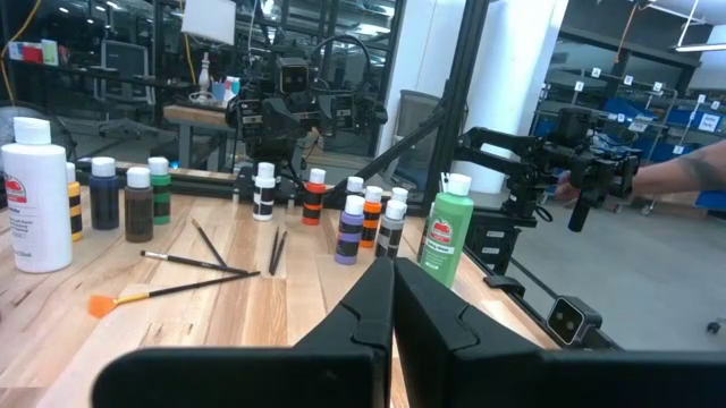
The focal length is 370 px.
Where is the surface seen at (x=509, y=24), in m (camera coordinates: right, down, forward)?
(1.622, -2.058, 4.091)

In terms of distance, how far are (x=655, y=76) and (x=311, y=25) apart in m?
4.596

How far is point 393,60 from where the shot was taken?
15.103 ft

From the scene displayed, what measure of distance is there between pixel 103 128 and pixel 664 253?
626.7 cm

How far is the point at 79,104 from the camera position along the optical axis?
4.145 meters

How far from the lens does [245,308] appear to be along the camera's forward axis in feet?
1.330

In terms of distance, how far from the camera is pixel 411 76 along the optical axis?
15.289 feet

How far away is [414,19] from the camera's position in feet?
14.735

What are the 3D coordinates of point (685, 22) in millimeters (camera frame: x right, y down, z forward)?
(4204, -2437, 4780)

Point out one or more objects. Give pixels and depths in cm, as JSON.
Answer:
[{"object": "green bottle", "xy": [448, 231], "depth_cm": 46.9}]

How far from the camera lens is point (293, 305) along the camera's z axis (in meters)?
0.426

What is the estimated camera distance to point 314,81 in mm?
598

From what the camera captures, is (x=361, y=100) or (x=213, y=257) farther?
(x=361, y=100)

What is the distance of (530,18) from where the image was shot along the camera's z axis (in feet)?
13.237

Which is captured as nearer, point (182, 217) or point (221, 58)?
point (182, 217)

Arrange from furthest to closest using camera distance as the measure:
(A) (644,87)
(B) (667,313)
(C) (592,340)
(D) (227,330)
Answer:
(A) (644,87)
(B) (667,313)
(C) (592,340)
(D) (227,330)

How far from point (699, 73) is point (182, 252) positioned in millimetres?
6619

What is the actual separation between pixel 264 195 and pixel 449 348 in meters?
0.606
